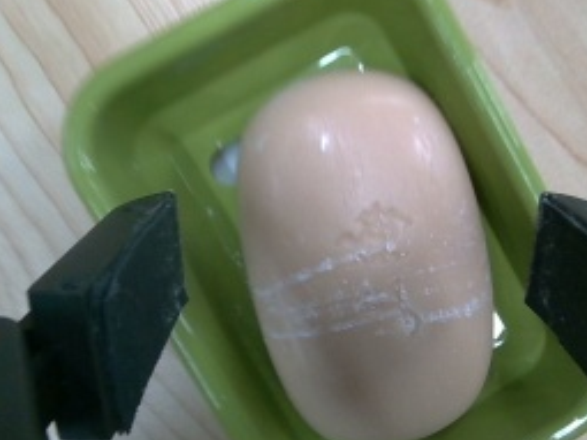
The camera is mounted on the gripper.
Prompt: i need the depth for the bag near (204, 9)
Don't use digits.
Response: Can't see any bag

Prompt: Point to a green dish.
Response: (141, 116)

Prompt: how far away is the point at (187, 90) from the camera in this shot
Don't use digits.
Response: Five inches

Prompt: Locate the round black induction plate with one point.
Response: Not visible

